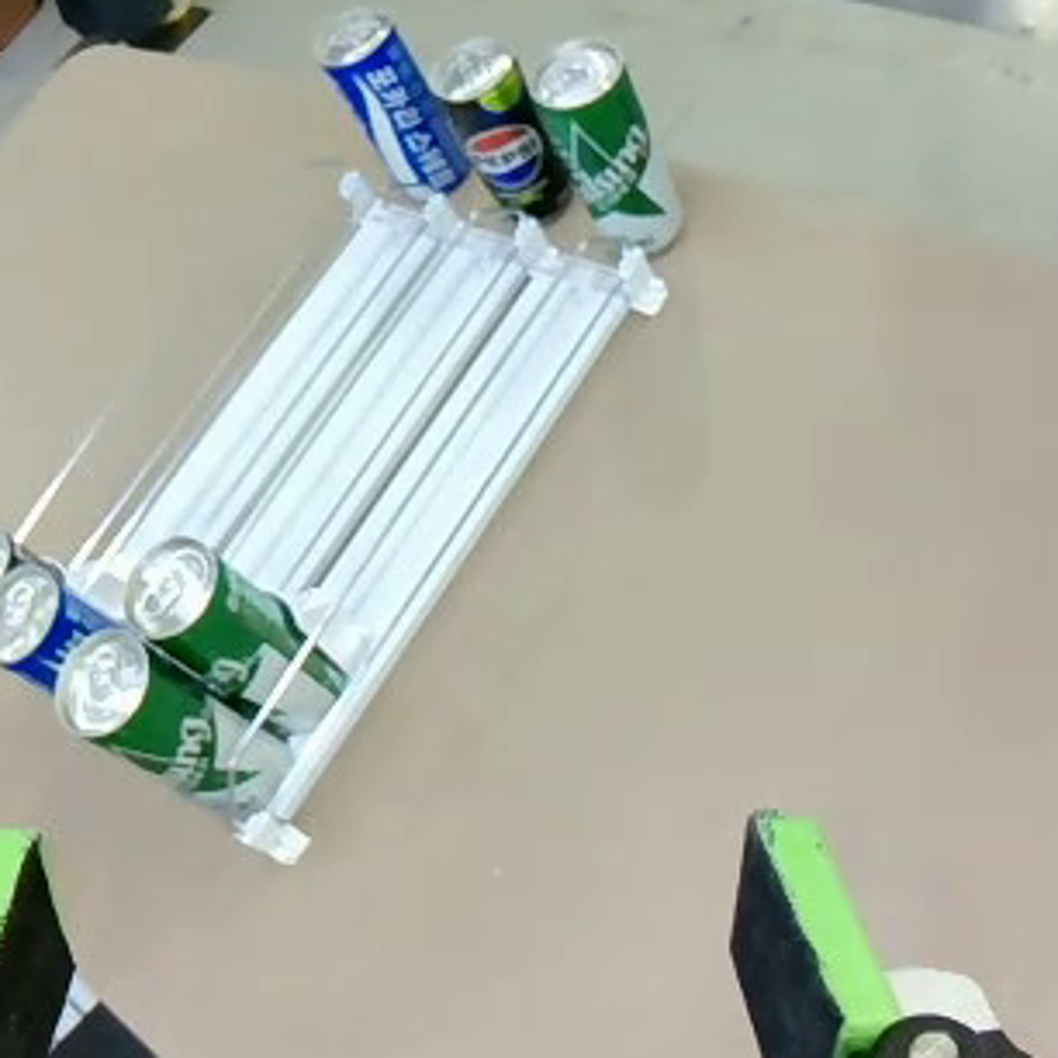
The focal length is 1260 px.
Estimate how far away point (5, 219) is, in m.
1.044
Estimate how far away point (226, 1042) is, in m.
0.580
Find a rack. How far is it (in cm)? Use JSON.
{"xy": [344, 458], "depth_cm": 73.2}
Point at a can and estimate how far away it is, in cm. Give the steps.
Pixel: (589, 108)
Endpoints: (568, 165), (647, 131)
Size in pixels = sqrt((647 - 568)^2 + (165 - 131)^2) = 86 px
True size ≈ 4.7 cm
Depth = focal length * true size / size in pixels = 1260 * 4.7 / 86 = 68.9 cm
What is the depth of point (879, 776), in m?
0.522
